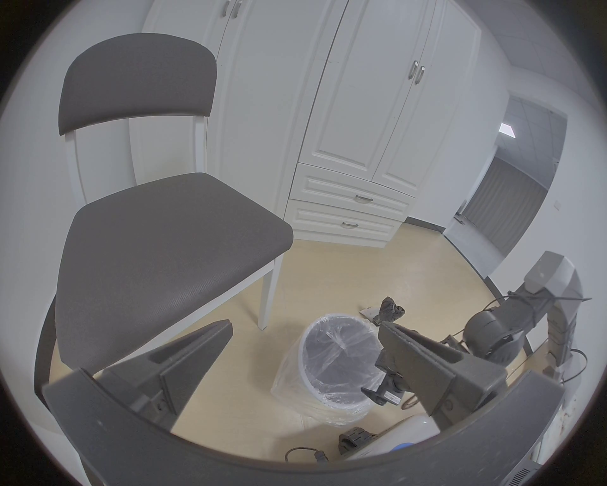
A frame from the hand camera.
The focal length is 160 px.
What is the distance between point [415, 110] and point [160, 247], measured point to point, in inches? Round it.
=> 41 inches.
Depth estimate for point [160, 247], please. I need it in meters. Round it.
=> 0.18 meters.
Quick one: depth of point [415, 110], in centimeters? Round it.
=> 55 centimeters.
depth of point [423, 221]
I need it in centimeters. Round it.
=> 183 centimeters.
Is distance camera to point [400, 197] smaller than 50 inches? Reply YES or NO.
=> YES.
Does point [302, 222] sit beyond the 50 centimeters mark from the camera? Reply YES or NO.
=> YES.
